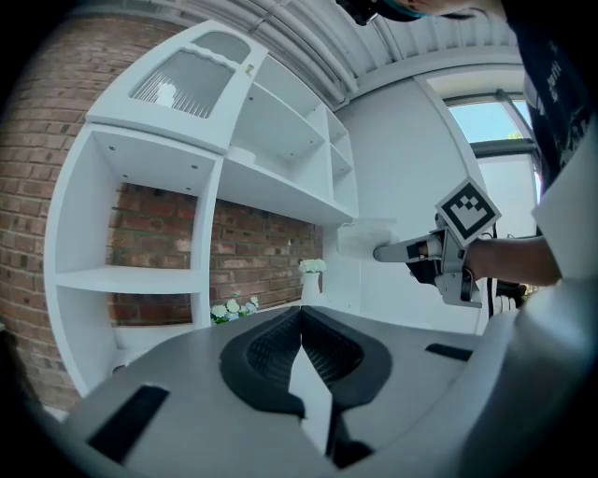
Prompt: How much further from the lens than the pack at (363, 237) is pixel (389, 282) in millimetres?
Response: 607 millimetres

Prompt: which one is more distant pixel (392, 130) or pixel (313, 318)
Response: pixel (392, 130)

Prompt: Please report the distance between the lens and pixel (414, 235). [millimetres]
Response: 755 millimetres

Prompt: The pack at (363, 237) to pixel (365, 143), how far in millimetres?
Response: 1213 millimetres

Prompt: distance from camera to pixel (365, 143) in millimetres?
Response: 1001 millimetres

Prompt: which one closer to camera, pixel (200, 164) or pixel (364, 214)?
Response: pixel (200, 164)

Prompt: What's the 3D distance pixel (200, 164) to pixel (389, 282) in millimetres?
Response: 1099 millimetres

